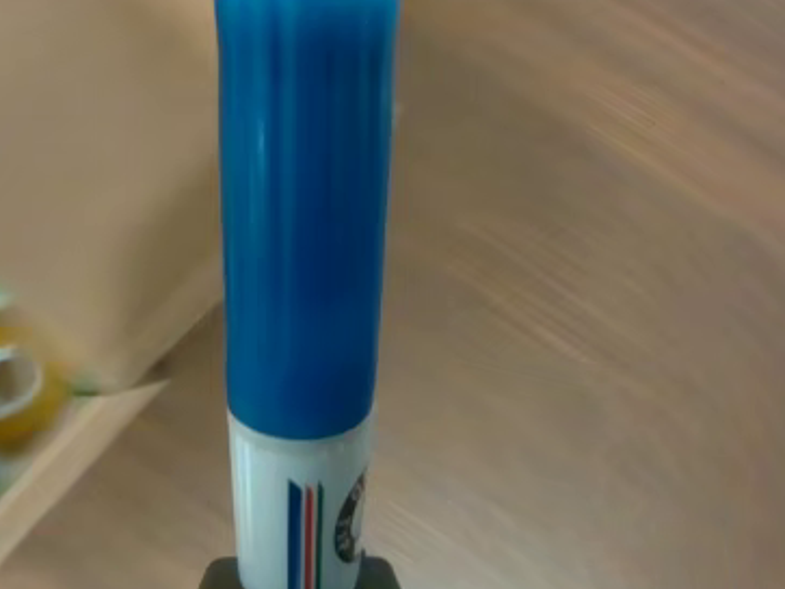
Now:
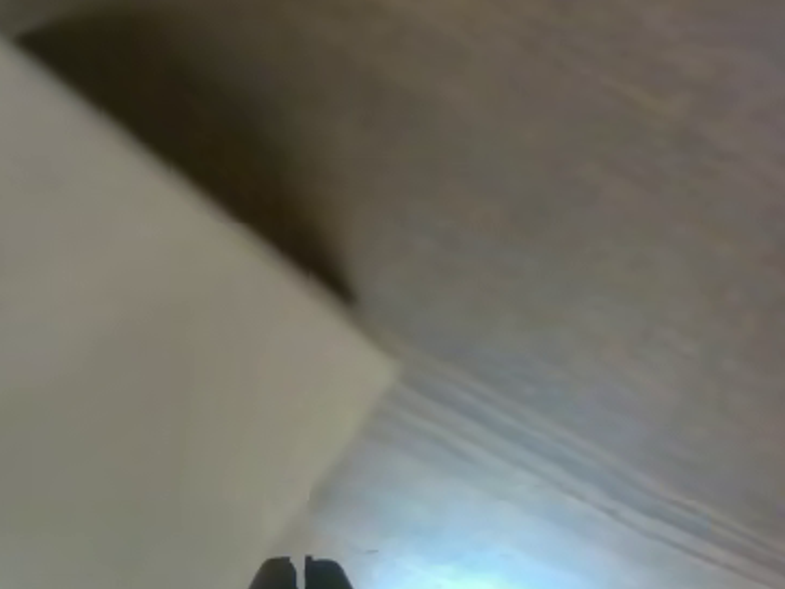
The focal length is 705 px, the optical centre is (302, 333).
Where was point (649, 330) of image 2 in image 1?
[417, 463]
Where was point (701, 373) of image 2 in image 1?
[469, 513]
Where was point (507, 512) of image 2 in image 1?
out of view
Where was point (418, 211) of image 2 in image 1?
[200, 325]
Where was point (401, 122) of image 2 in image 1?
[191, 246]
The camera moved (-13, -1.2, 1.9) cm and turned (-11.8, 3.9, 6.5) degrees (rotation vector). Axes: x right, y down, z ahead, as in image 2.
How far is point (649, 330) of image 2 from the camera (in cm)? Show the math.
Match in image 1: (417, 463)
Lens distortion: small
Corrected for the turn = (417, 463) rotated by (11.8, -3.9, -6.5) degrees = (372, 305)
Disparity in x = 372 − 649 = -277 px
Pixels from centre = 372 − 302 = 70 px
Depth = (focal length × move right − pixels from centre × move ahead) ÷ disparity = (705 × (-13) − 70 × 1.9) ÷ (-277) = (-9165 − 133) ÷ (-277) = -9298 ÷ (-277) = 33.6 cm
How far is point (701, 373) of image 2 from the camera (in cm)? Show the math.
Match in image 1: (469, 513)
Lens distortion: small
Corrected for the turn = (469, 513) rotated by (11.8, -3.9, -6.5) degrees = (426, 347)
Disparity in x = 426 − 701 = -275 px
Pixels from centre = 426 − 302 = 124 px
Depth = (focal length × move right − pixels from centre × move ahead) ÷ disparity = (705 × (-13) − 124 × 1.9) ÷ (-275) = (-9165 − 235.6) ÷ (-275) = -9400.6 ÷ (-275) = 34.2 cm
